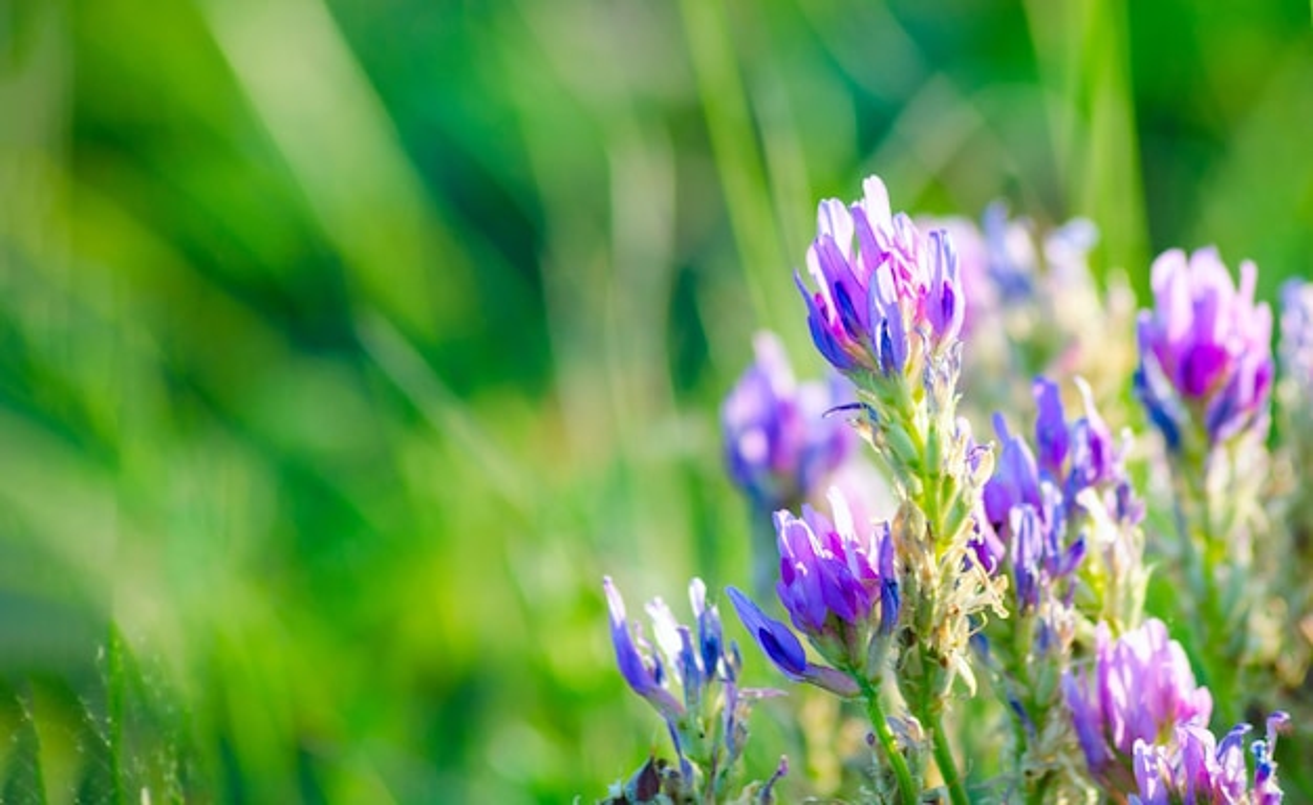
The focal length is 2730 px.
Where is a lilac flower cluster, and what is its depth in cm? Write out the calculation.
Pixel: (686, 686)
Endpoints: (609, 579), (726, 782)
Apparent size = √((726 - 609)² + (782 - 579)²) = 234 px
Physical size ≈ 2.9 cm
Distance from the camera = focal length × physical size / apparent size = 2730 × 2.9 / 234 = 33.8 cm
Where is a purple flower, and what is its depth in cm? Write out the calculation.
Pixel: (879, 286)
Endpoints: (863, 185), (900, 374)
Apparent size = √((900 - 863)² + (374 - 185)²) = 193 px
Physical size ≈ 2.3 cm
Distance from the camera = focal length × physical size / apparent size = 2730 × 2.3 / 193 = 32.5 cm
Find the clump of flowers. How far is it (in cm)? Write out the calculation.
Pixel: (783, 430)
Endpoints: (775, 336), (787, 506)
Apparent size = √((787 - 775)² + (506 - 336)²) = 170 px
Physical size ≈ 2.8 cm
Distance from the camera = focal length × physical size / apparent size = 2730 × 2.8 / 170 = 45.0 cm
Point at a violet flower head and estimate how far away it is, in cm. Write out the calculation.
Pixel: (827, 594)
Endpoints: (808, 680), (842, 493)
Apparent size = √((842 - 808)² + (680 - 493)²) = 190 px
Physical size ≈ 2.3 cm
Distance from the camera = focal length × physical size / apparent size = 2730 × 2.3 / 190 = 33.0 cm
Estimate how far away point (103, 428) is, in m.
0.52
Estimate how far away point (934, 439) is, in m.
0.33
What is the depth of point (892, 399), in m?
0.33
